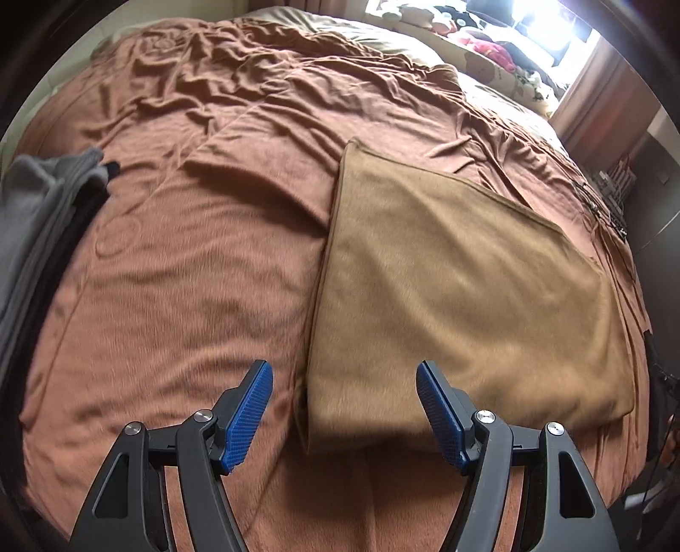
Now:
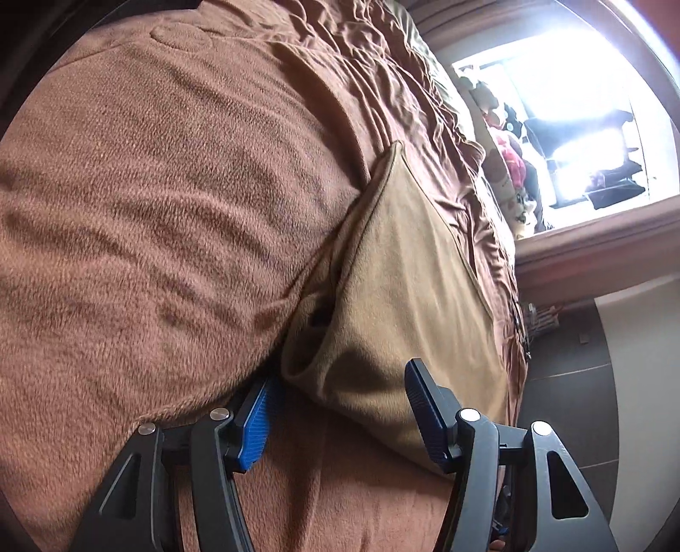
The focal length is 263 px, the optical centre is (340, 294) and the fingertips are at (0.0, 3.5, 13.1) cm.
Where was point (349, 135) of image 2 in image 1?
[285, 197]
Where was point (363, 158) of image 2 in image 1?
[309, 205]
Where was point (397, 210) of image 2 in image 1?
[366, 230]
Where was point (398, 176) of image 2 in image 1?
[354, 191]
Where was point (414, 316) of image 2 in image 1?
[428, 326]
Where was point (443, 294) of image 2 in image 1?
[472, 263]
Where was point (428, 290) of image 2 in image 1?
[445, 277]
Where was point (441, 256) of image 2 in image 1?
[455, 223]
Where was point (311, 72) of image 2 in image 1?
[225, 167]
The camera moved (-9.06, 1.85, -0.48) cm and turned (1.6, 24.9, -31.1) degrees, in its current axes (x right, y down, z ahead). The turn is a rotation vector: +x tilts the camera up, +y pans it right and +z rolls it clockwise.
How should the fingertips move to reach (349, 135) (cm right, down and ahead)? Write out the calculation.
Match in image 1: (285, 197)
Lens distortion: significant, but it mostly cancels in the depth
Corrected for the turn = (285, 197) rotated by (-1.6, -24.9, 31.1) degrees = (224, 141)
Shift in x = 224 - 349 = -125 px
Pixels from centre = 224 - 340 = -116 px
Depth = (focal length * move right - pixels from centre * move ahead) / shift = (263 * (-9.06) - (-116) * (-0.48)) / (-125) = (-2382.78 - 55.68) / (-125) = -2438.46 / (-125) = 19.5 cm
Right of the camera ≈ 0.7 cm
Down from the camera ≈ -13.7 cm
From the fingertips = (right, down, depth) - fingertips = (0.7, -13.7, 19.5) - (0.0, 3.5, 13.1) = (0.7, -17.2, 6.4) cm
Between the fingers? no
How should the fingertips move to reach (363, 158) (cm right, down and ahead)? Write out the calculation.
Match in image 1: (309, 205)
Lens distortion: significant, but it mostly cancels in the depth
Corrected for the turn = (309, 205) rotated by (-1.6, -24.9, 31.1) degrees = (244, 167)
Shift in x = 244 - 363 = -119 px
Pixels from centre = 244 - 340 = -96 px
Depth = (focal length * move right - pixels from centre * move ahead) / shift = (263 * (-9.06) - (-96) * (-0.48)) / (-119) = (-2382.78 - 46.08) / (-119) = -2428.86 / (-119) = 20.4 cm
Right of the camera ≈ 1.9 cm
Down from the camera ≈ -11.8 cm
From the fingertips = (right, down, depth) - fingertips = (1.9, -11.8, 20.4) - (0.0, 3.5, 13.1) = (1.9, -15.3, 7.3) cm
Between the fingers? no
